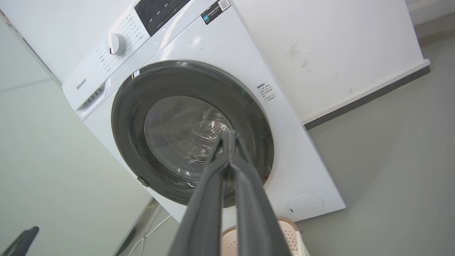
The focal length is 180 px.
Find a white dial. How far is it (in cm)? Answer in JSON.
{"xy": [116, 40], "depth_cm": 44.2}
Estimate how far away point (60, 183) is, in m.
0.997
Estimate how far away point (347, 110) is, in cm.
97.4
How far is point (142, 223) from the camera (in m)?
1.331
